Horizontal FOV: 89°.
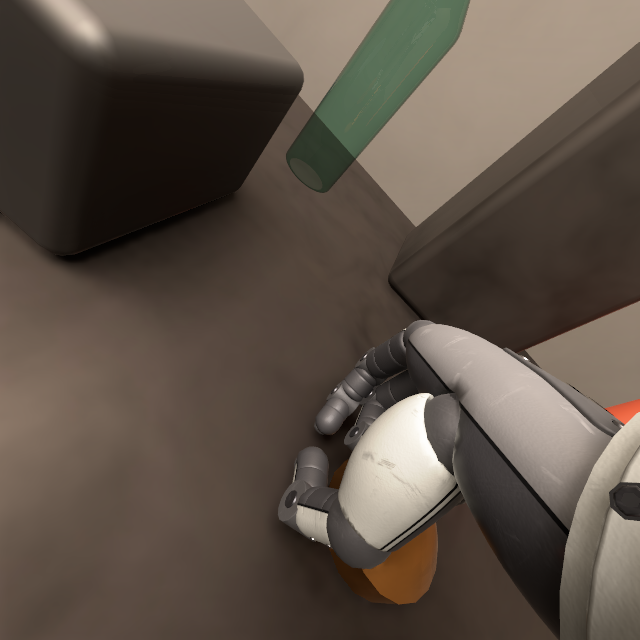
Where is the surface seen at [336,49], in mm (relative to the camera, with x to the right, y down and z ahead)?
(45, -733, 872)

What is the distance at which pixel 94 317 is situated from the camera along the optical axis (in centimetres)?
11.5

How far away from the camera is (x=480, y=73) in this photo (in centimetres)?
79.3

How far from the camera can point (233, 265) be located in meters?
0.172

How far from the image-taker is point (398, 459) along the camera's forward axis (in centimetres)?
7.2

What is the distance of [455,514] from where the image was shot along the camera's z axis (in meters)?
0.185

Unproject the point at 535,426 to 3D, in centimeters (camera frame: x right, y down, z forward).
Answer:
(3.7, 1.8, 5.5)

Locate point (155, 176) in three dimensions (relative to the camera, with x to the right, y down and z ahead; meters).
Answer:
(-0.060, -0.052, 0.118)

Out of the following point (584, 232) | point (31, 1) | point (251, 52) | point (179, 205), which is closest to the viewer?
point (31, 1)

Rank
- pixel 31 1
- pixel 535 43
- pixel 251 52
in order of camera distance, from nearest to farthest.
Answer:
1. pixel 31 1
2. pixel 251 52
3. pixel 535 43

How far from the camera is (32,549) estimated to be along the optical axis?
80 millimetres

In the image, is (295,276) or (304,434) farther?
(295,276)

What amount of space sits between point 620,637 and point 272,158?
0.287 m

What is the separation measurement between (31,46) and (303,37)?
1084 millimetres

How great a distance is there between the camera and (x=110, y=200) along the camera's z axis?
108 millimetres

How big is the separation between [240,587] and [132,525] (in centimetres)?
4.0

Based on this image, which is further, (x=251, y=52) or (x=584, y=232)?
(x=584, y=232)

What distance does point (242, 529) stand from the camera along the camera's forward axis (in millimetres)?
111

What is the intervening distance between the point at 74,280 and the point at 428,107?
1.009 m

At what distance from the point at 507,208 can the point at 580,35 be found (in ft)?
2.832

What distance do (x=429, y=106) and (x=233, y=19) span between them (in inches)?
36.62

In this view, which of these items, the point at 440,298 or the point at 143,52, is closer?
the point at 143,52

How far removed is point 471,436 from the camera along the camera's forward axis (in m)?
0.062
